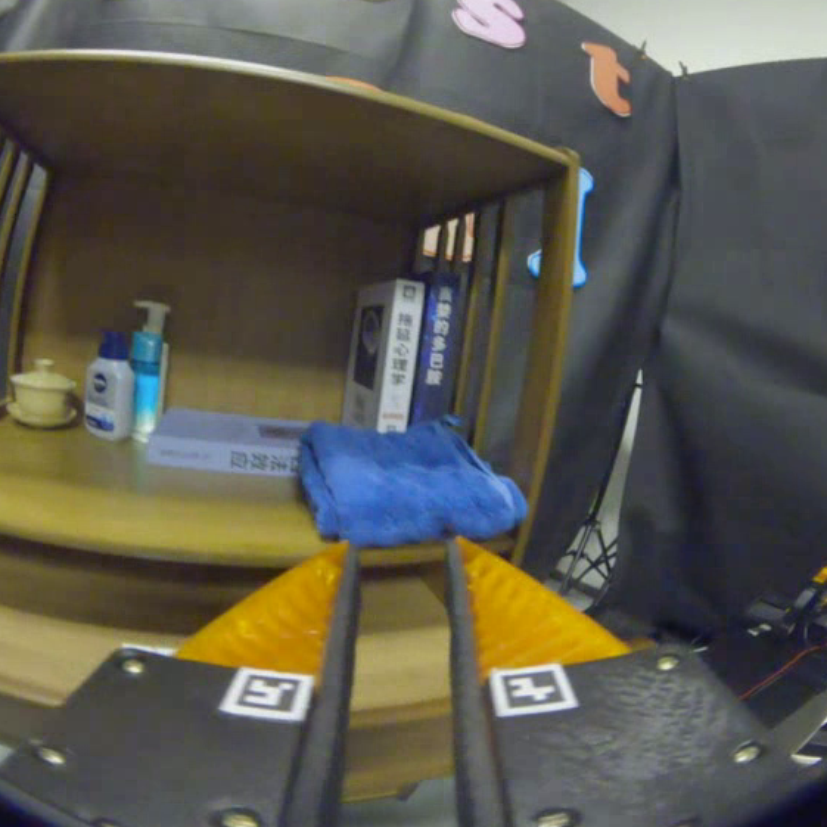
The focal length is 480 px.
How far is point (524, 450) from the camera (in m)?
0.397
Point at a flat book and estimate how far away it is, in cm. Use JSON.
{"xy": [227, 440], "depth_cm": 48.1}
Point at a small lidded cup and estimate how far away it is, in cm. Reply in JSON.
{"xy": [43, 392], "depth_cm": 43.2}
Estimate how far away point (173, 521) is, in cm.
32.2
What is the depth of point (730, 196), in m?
0.932
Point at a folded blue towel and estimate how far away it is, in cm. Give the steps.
Location: (409, 484)
Edge pixels: (300, 486), (512, 481)
Size in the image = sqrt((512 - 300)^2 + (486 - 481)^2) = 212 px
True size ≈ 17.3 cm
Depth = focal length * true size / size in the image = 480 * 17.3 / 212 = 39.2 cm
